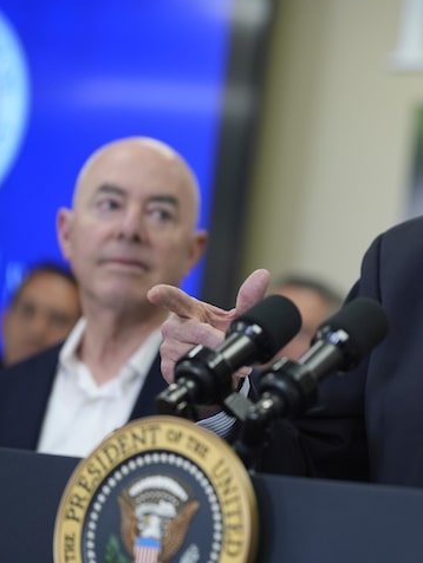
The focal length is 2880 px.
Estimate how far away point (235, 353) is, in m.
3.605
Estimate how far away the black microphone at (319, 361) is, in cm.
354.1
